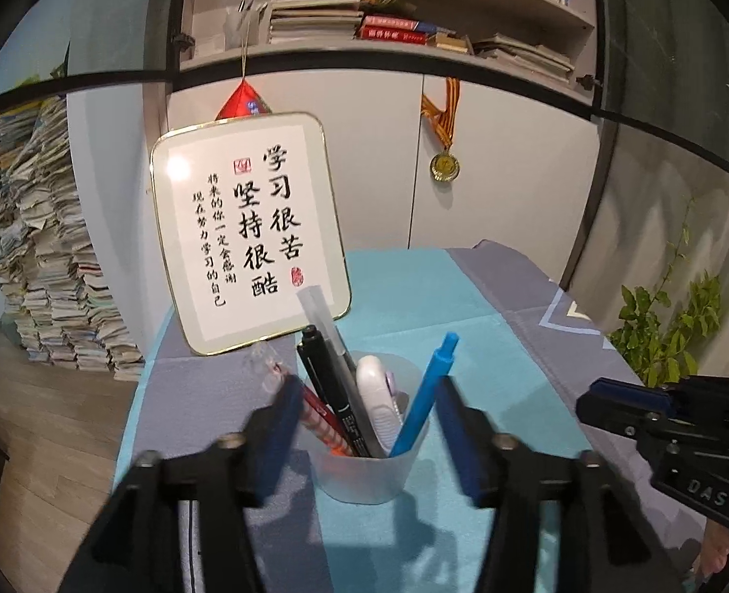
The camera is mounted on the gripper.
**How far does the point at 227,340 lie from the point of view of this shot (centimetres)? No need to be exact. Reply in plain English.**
The camera depth at the point at 227,340 is 30cm.

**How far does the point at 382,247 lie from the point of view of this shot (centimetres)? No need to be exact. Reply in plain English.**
The camera depth at the point at 382,247 is 70cm.

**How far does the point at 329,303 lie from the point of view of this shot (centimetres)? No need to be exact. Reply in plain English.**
The camera depth at the point at 329,303 is 34cm.

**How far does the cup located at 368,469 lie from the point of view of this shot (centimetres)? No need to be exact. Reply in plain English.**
The camera depth at the cup located at 368,469 is 13cm.

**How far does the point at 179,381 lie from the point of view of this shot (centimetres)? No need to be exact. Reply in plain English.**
The camera depth at the point at 179,381 is 26cm.

